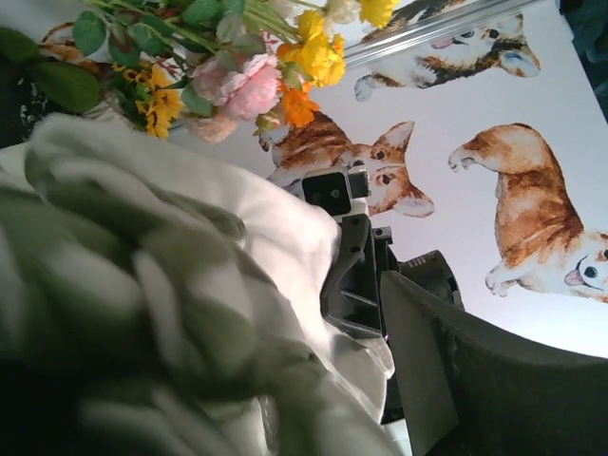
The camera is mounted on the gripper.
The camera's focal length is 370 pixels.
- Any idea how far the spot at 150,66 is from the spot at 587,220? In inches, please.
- That's roughly 33.7 inches.
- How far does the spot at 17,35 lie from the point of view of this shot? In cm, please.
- Roughly 53.5 centimeters.
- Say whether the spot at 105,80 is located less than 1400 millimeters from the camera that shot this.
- Yes.
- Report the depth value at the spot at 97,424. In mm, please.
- Around 68 millimeters.
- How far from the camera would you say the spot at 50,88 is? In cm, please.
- Somewhere near 57.8 centimeters.
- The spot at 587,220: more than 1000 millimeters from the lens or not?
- No.
